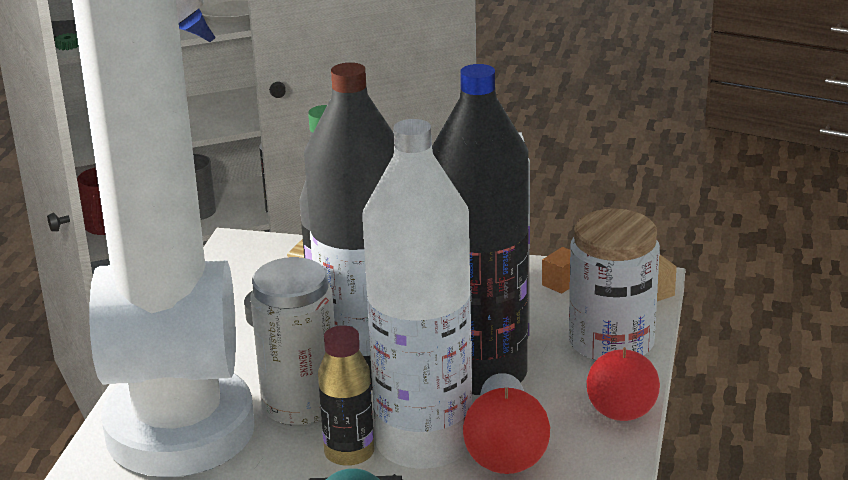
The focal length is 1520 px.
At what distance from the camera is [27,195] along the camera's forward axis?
2.469 meters

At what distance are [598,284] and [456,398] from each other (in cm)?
19.6

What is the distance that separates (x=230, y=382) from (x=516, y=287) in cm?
27.6

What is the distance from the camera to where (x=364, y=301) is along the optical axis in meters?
1.391

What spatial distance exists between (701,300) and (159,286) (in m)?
1.668

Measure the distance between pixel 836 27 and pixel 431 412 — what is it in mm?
2057

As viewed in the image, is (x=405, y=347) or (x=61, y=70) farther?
(x=61, y=70)

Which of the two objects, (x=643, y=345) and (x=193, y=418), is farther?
(x=643, y=345)

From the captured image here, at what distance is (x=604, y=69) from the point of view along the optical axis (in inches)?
144.84

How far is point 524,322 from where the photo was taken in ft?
4.654

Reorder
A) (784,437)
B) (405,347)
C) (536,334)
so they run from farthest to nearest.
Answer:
(784,437)
(536,334)
(405,347)

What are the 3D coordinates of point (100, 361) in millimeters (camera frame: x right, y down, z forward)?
(-274, 103, 1289)

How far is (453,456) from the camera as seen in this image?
1.342m

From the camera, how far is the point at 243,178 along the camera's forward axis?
9.268ft

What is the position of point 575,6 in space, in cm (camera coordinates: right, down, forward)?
(40.2, -61.9, 404.0)

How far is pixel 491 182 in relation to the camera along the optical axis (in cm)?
131.8

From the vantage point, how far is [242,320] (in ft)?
5.098
